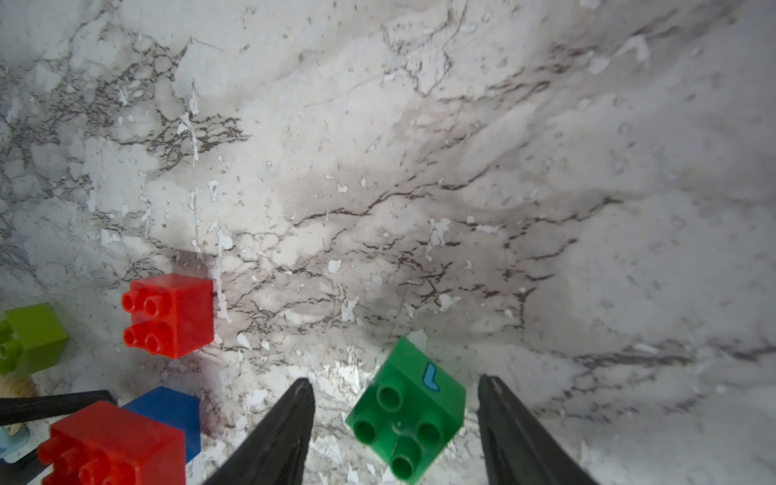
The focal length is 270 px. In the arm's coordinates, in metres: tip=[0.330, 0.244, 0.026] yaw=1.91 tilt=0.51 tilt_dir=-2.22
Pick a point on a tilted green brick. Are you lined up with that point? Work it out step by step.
Tilted green brick: at (407, 416)
Spot straight below the gripper: (391, 396)
Error right in the picture ≈ 0.007 m
Error up in the picture ≈ -0.001 m
Picture right, in the arm's axes = (cos(yaw), sin(yaw)) = (cos(1.91), sin(1.91)) = (-0.333, 0.943)
Picture up, in the arm's axes = (-sin(yaw), cos(yaw)) = (-0.943, -0.333)
Move = error right × picture right + error up × picture up = 0.007 × (-0.333, 0.943) + (-0.001) × (-0.943, -0.333) = (-0.001, 0.007) m
Goal = tip + move = (0.330, 0.244) + (-0.001, 0.007) = (0.329, 0.251) m
Distance to move = √((-0.001)² + 0.007²) = 0.007 m
Lined up (within 0.02 m)? 0.007 < 0.02, so yes
